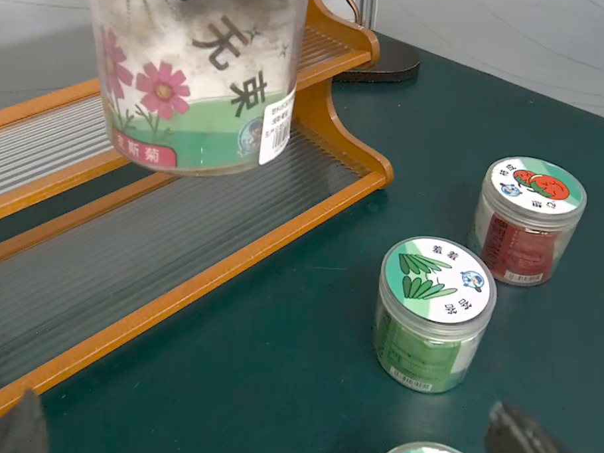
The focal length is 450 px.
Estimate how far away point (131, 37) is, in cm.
16.5
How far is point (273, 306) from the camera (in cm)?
43.0
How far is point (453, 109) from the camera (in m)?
0.671
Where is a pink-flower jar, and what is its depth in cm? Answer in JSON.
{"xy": [198, 63], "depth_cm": 16.8}
